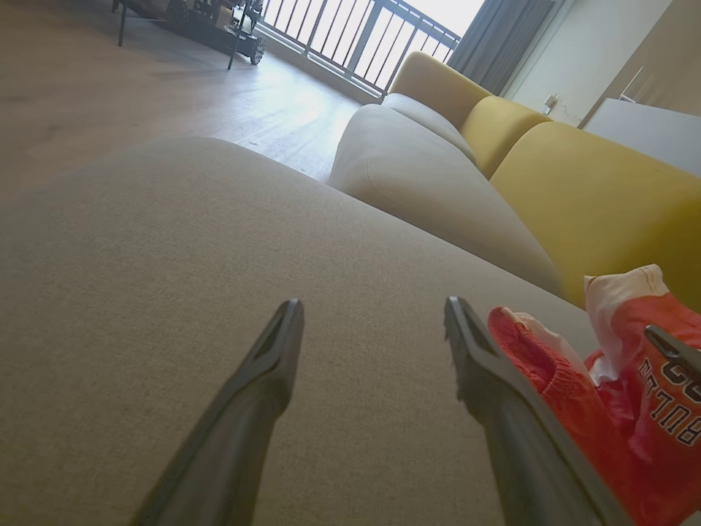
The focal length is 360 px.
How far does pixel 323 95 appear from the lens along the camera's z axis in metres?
3.12

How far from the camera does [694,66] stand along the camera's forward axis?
61.82 inches

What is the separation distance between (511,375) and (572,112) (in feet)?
7.83

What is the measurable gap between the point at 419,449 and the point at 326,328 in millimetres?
104

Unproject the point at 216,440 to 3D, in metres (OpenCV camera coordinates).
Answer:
(-0.024, 0.032, 0.064)

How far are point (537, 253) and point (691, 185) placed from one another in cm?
34.2

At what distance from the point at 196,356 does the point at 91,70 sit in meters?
1.70

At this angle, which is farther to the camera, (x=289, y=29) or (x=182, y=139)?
(x=289, y=29)

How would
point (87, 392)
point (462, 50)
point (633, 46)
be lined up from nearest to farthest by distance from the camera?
point (87, 392), point (633, 46), point (462, 50)

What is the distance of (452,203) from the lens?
0.82 meters

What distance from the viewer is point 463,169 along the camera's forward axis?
1.26m

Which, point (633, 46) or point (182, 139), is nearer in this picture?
point (182, 139)

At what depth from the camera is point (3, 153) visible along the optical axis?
0.86 metres

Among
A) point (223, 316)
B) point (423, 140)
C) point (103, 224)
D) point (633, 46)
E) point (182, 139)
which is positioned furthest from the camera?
point (633, 46)

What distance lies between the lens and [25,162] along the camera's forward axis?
0.87 metres

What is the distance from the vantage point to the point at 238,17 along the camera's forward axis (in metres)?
2.68

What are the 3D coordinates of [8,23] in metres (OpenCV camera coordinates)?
(-1.343, -0.940, 1.414)

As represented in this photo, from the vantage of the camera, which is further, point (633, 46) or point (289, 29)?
point (289, 29)

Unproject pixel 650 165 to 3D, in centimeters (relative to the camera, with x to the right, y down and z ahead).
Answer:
(76.5, -25.1, 85.8)

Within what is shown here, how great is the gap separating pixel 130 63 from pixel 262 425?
207.9 centimetres

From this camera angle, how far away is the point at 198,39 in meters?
2.54

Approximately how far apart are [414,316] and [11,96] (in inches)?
53.74

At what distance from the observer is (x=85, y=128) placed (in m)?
1.09
